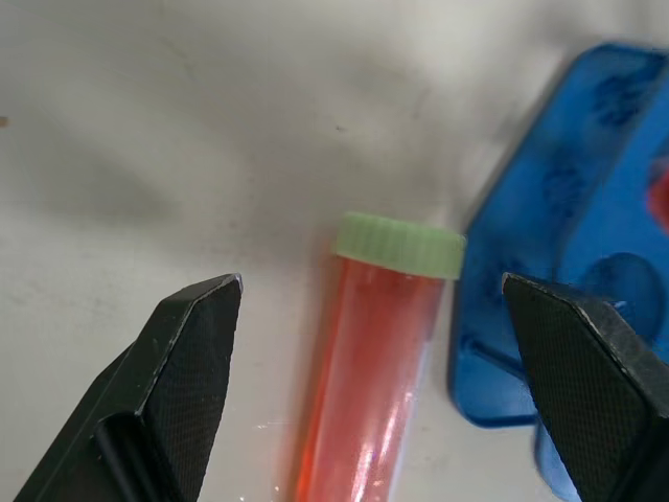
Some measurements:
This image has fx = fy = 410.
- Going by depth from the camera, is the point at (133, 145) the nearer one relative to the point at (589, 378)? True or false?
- false
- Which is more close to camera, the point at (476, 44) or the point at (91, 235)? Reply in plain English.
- Comparing the point at (476, 44) and the point at (91, 235), the smaller distance from the camera belongs to the point at (91, 235).
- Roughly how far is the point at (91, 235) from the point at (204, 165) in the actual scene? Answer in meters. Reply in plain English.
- From the point at (91, 235) to the point at (204, 165) it is 0.037 m.
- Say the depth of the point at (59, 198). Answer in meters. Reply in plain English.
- Along the camera's viewing axis, the point at (59, 198) is 0.111 m out.
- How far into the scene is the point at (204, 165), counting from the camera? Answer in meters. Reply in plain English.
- The distance from the camera to the point at (204, 165) is 0.119 m.
